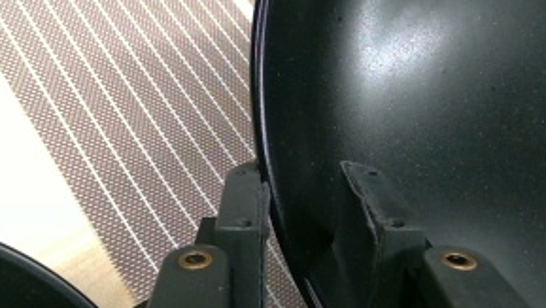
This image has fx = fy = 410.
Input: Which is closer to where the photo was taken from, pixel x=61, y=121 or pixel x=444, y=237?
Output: pixel x=444, y=237
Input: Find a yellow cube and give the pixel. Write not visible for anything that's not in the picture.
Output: not visible
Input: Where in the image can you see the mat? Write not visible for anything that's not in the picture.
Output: x=104, y=72
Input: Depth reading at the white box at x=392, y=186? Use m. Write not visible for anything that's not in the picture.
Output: not visible
